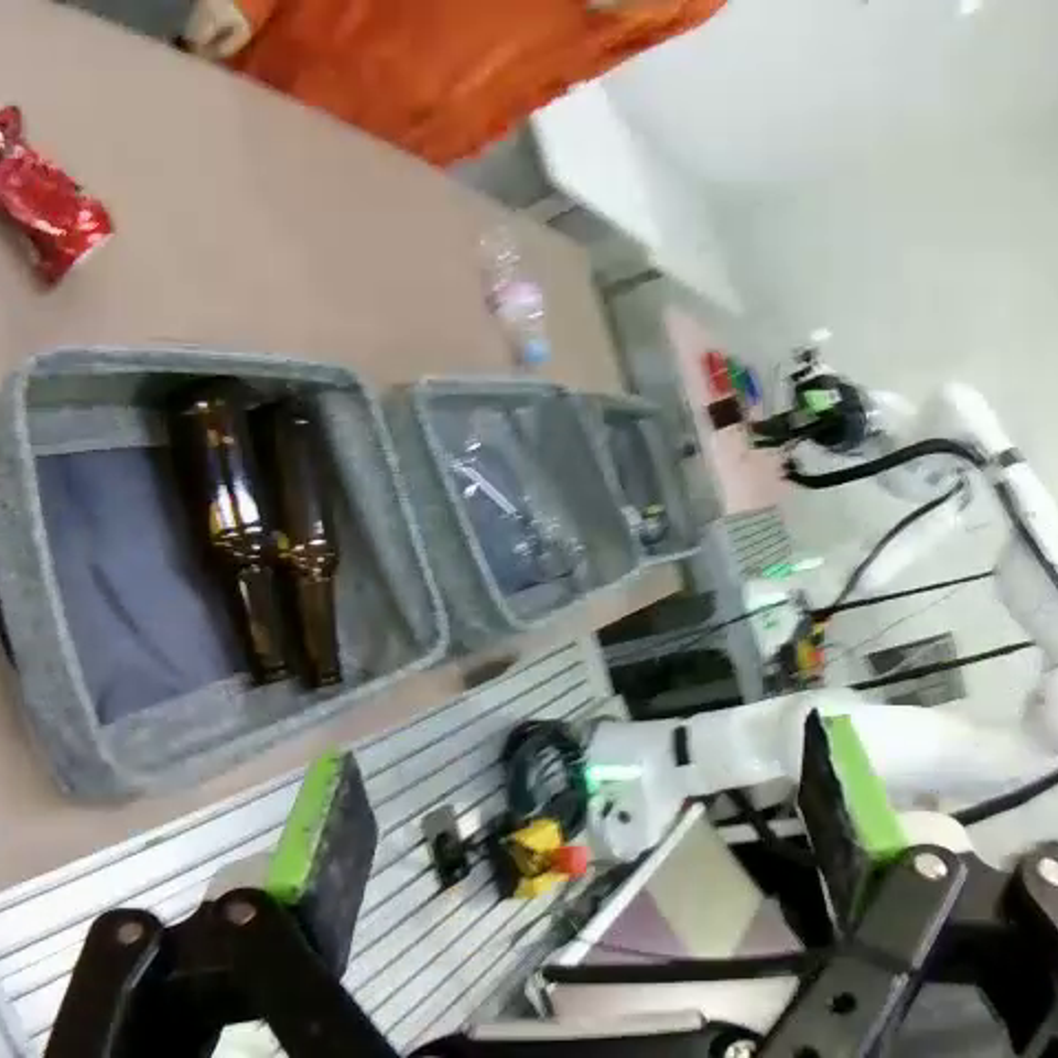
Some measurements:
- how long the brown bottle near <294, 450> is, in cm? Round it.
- It's 19 cm long.
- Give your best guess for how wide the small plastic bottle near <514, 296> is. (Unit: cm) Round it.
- 7 cm, roughly.
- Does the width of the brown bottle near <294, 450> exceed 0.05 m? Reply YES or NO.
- NO.
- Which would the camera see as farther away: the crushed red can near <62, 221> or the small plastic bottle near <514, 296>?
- The small plastic bottle is further away.
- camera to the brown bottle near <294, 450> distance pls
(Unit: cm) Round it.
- Approximately 51 cm.
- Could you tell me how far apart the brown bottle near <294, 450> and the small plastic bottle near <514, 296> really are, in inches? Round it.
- That's roughly 19 in.
